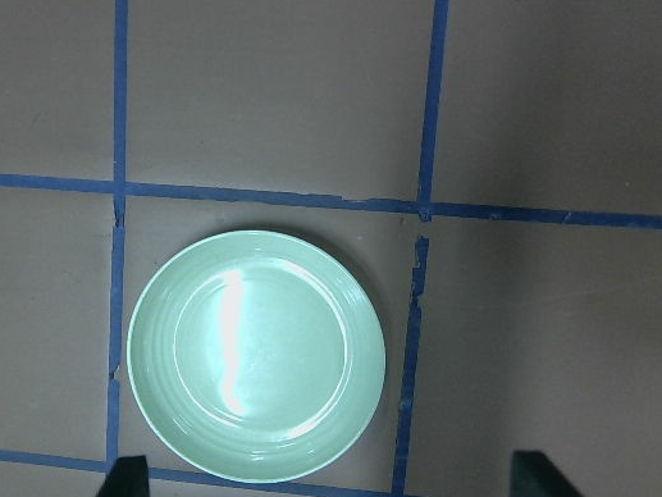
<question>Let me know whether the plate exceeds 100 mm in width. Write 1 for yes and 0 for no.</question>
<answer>1</answer>
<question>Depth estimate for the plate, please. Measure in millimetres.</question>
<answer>The camera is 482 mm from the plate.</answer>
